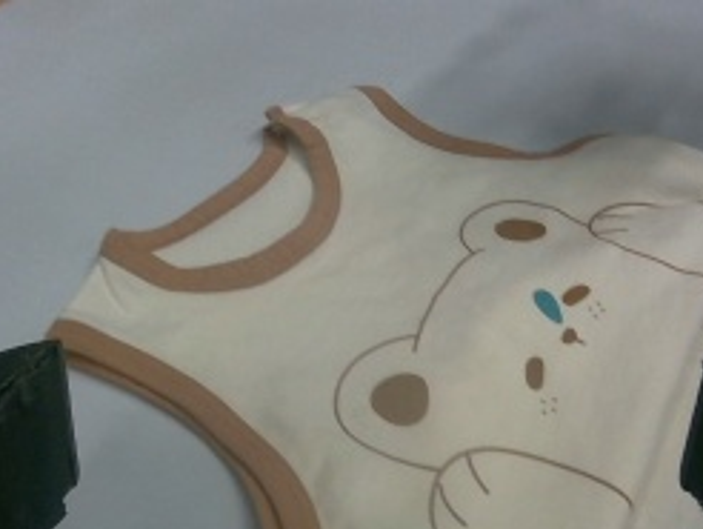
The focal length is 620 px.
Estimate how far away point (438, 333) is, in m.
0.245
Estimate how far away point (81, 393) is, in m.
0.220
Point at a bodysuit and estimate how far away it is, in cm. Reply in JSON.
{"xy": [430, 356], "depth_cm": 23.8}
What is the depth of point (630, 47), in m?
0.398
